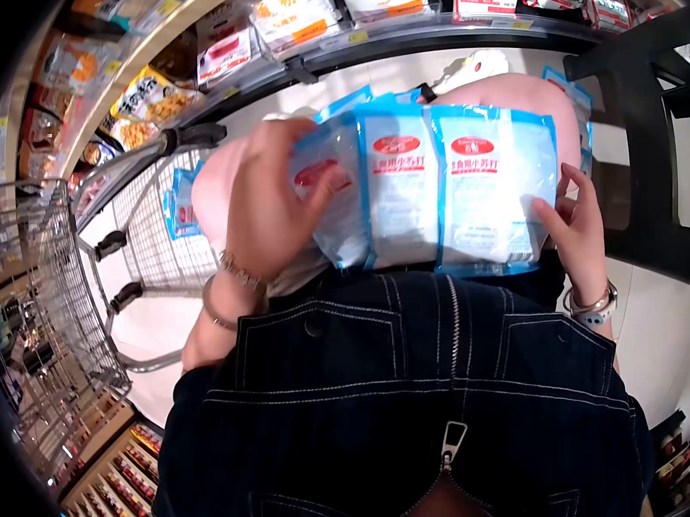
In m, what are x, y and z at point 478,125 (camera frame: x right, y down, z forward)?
(0.123, -0.126, 0.204)

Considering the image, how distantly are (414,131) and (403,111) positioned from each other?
2.2cm

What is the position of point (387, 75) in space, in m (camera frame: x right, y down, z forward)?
(0.073, -0.360, 0.428)

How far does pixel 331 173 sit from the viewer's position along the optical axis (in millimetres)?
200

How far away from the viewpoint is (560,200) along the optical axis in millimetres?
213

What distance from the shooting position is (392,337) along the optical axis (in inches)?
6.34

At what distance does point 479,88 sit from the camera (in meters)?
0.237

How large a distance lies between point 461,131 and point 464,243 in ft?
0.378

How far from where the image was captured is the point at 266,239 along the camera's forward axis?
0.172 m

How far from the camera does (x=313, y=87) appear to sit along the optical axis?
1.542 ft

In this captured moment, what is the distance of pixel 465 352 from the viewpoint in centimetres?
14.5

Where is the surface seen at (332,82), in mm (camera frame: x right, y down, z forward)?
(-36, -362, 461)

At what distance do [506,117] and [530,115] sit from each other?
0.030m

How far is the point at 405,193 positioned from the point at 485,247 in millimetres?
102

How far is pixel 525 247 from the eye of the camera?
9.38 inches

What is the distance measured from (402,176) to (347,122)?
0.247ft

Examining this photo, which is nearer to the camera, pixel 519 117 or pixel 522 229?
pixel 519 117

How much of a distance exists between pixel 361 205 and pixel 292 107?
0.373 meters

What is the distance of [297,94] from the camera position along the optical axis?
480 mm
